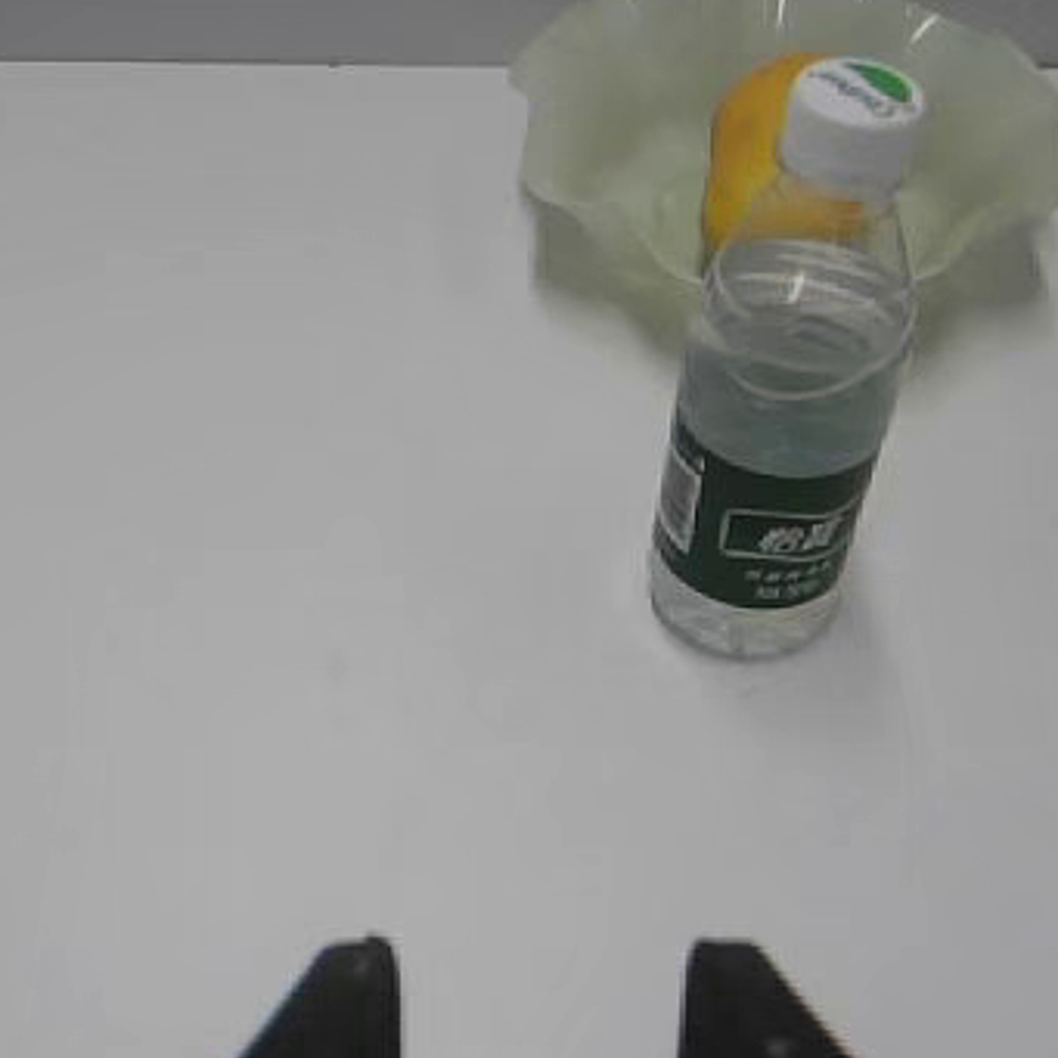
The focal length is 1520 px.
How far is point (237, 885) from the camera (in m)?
0.398
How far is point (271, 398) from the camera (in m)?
0.531
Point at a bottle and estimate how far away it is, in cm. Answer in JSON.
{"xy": [795, 355], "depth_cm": 37.6}
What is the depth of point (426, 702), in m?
0.441
